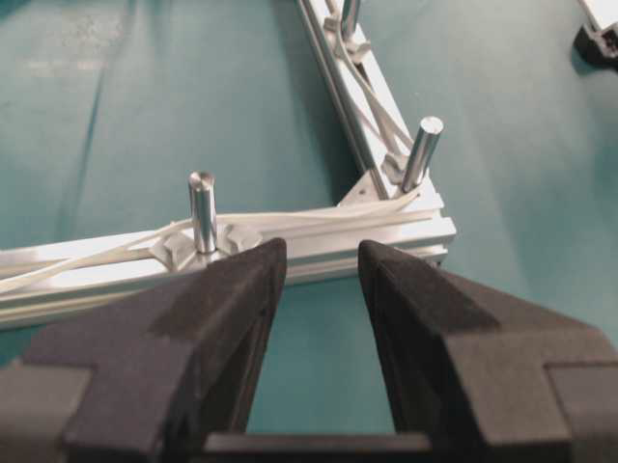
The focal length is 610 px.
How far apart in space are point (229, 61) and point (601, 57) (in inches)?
11.66

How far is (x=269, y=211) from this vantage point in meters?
0.38

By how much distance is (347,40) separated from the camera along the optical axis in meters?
0.43

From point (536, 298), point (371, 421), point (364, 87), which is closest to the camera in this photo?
point (371, 421)

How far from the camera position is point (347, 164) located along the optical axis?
40.6 cm

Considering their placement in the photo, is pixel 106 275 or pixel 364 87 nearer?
pixel 106 275

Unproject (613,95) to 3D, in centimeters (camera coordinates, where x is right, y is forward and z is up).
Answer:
(24.5, 47.5, 10.3)

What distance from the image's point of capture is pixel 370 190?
36.5 cm

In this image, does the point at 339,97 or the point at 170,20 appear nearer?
the point at 339,97

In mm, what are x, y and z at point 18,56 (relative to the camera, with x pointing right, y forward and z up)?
(-203, 445, 125)

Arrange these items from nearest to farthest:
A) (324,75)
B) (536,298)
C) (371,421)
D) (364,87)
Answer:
(371,421) → (536,298) → (364,87) → (324,75)

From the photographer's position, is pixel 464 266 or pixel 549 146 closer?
pixel 464 266

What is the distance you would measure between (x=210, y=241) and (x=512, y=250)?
185 mm

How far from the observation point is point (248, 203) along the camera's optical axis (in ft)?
1.25

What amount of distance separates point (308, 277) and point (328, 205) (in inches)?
2.33

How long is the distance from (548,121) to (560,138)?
1.8 cm

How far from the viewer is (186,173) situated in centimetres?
39.0

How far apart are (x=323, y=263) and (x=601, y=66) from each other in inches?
12.48

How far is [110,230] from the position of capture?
359mm

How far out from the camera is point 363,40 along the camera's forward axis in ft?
1.42

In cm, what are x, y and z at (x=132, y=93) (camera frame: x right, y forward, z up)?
(-11.6, 43.0, 9.4)

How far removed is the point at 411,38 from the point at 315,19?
0.08 meters

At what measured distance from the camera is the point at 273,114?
429 mm
